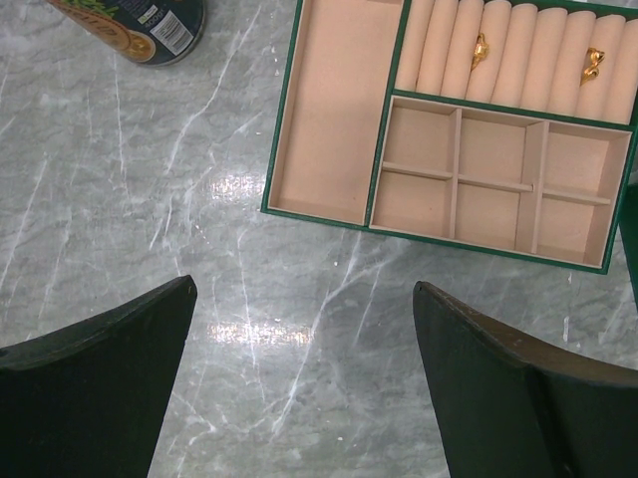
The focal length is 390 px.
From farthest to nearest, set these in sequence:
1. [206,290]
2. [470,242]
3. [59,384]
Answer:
[206,290] → [470,242] → [59,384]

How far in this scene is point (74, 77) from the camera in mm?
280

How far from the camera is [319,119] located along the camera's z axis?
26.4 centimetres

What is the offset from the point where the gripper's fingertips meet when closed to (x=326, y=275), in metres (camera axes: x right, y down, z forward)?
(0.012, 0.006, 0.122)

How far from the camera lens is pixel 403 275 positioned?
0.267 meters

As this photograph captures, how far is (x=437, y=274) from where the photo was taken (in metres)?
0.265

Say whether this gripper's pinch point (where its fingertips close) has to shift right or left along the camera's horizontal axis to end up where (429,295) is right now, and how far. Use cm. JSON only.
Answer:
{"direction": "right", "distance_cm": 4.2}

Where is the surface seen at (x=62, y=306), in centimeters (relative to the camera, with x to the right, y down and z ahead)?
(-19.3, 4.9, 29.2)

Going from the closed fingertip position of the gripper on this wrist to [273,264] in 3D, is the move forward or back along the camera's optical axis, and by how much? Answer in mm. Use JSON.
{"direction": "forward", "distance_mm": 125}

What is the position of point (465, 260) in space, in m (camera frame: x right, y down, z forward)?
(0.099, 0.013, 0.262)

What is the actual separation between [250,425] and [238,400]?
0.067 ft

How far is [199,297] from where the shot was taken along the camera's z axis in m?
0.281

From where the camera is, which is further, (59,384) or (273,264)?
(273,264)

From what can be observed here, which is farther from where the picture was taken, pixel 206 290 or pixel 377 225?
pixel 206 290

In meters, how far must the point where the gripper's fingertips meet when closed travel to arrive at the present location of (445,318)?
0.057

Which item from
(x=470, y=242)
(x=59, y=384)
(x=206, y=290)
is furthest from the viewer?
(x=206, y=290)

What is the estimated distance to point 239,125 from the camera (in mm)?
271

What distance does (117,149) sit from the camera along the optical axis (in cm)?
28.0

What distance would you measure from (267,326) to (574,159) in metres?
0.232

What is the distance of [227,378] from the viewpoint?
0.928 ft

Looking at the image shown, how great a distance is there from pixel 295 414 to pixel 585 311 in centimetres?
21.1

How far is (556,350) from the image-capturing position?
8.4 centimetres

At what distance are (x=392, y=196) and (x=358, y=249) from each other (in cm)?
4.2

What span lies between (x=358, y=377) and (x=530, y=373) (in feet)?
0.721

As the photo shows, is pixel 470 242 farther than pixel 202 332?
No

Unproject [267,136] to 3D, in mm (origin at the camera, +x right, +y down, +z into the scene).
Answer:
(-35, -72, 270)

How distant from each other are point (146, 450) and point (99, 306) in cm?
21.3
